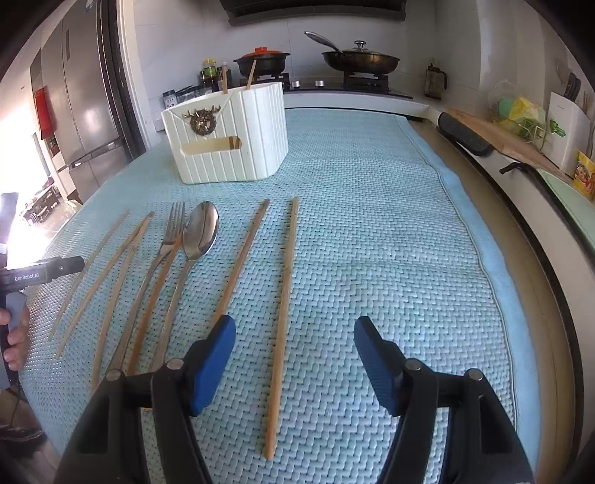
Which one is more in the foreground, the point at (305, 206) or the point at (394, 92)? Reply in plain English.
Looking at the point at (305, 206) and the point at (394, 92), what sits nearer the lens is the point at (305, 206).

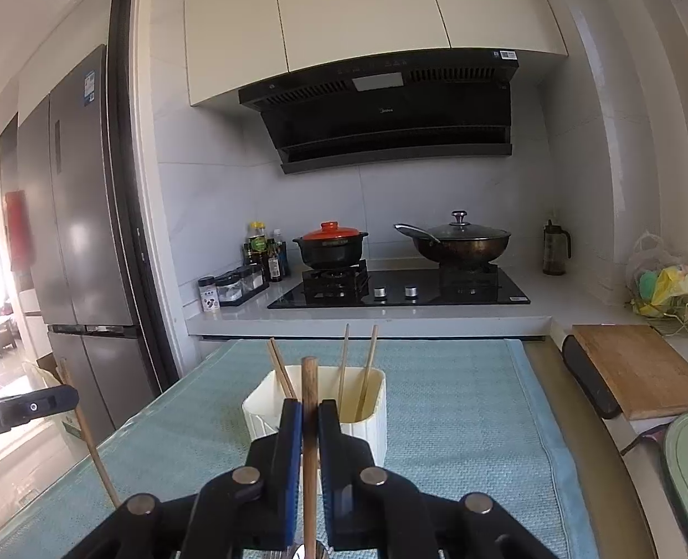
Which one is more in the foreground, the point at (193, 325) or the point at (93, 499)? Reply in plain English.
Looking at the point at (193, 325) and the point at (93, 499), what sits nearer the lens is the point at (93, 499).

